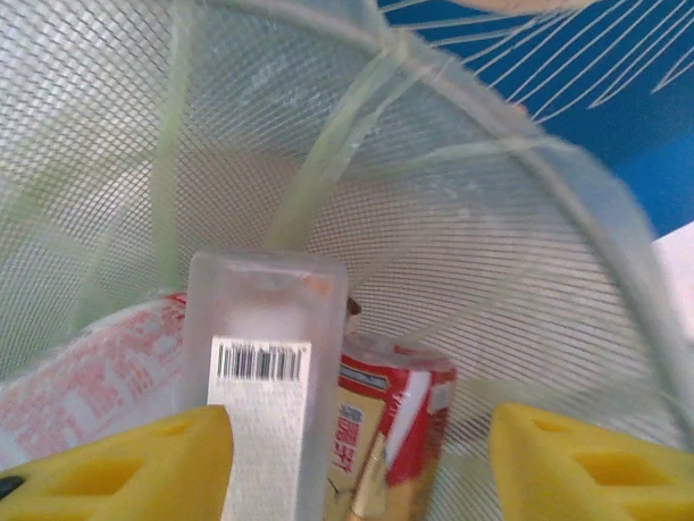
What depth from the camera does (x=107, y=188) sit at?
187 mm

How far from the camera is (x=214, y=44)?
150 millimetres

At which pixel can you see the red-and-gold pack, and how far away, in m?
(386,444), 0.186 m

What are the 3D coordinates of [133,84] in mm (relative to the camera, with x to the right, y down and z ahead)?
(-72, -60, 151)

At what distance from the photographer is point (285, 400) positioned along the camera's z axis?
151 millimetres

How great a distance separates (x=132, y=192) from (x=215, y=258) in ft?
0.240

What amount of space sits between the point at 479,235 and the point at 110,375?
14.8cm

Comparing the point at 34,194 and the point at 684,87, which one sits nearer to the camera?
the point at 34,194

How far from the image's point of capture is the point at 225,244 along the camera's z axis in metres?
0.254

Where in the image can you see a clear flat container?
(267, 387)

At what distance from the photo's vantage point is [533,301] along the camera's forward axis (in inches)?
6.86

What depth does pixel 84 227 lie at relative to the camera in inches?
7.72

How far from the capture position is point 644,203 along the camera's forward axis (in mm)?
359

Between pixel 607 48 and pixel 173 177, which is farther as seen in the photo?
pixel 607 48

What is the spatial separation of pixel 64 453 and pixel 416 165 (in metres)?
0.150

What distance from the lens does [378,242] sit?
22.3cm

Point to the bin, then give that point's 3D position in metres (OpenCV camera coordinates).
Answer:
(476,217), at (0.052, -0.017, 0.179)

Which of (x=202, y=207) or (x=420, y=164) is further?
(x=202, y=207)

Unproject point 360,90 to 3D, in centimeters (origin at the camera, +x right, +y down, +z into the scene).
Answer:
(0.5, -6.4, 16.7)
